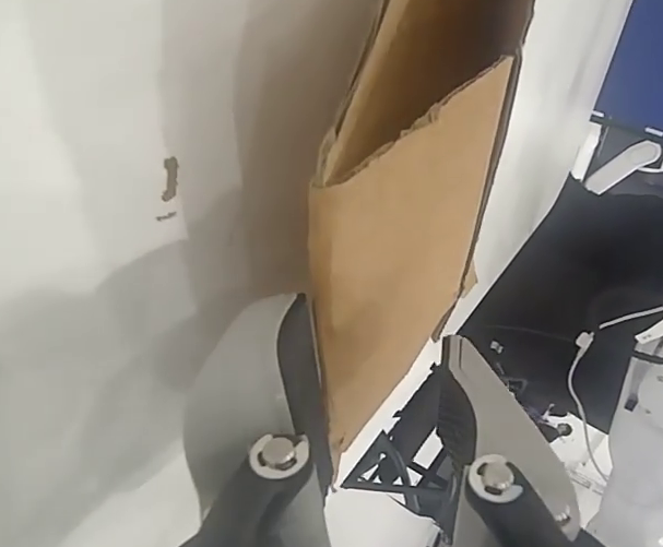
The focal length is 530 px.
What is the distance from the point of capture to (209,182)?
0.110m

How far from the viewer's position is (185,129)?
100mm

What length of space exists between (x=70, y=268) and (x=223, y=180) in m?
0.036

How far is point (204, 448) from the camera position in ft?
0.330

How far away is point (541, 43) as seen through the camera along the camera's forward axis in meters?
0.274

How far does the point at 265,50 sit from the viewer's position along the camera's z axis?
0.109m

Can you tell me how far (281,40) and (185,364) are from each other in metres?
0.072

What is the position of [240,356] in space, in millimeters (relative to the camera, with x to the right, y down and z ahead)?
(-18, 17, 105)

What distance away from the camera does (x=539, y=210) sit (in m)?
0.484

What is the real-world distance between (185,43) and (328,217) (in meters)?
0.037

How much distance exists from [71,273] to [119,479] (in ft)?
0.179

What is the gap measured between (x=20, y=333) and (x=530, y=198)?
400 millimetres

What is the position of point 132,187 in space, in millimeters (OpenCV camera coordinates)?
(-33, -14, 95)

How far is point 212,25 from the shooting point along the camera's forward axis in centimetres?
9.6

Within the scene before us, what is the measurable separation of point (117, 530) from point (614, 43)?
20.83 inches

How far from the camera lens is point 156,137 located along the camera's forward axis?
0.312 feet

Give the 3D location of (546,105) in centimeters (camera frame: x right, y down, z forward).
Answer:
(13.8, -10.8, 33.9)

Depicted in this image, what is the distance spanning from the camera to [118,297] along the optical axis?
10.0cm
